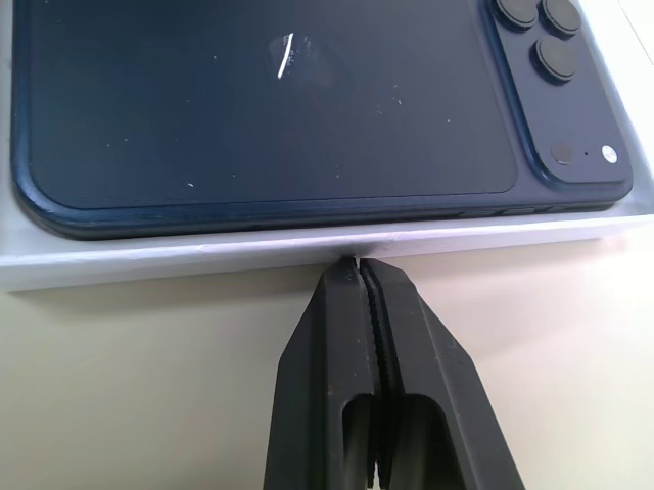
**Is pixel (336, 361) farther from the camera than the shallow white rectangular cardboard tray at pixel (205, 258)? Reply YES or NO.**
NO

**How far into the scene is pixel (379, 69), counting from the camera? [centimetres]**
about 10.4 cm

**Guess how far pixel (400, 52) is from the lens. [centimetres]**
about 10.9 cm

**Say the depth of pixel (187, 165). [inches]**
about 3.2 in

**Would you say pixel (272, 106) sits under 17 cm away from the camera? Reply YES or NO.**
YES

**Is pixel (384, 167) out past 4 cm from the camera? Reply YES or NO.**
YES

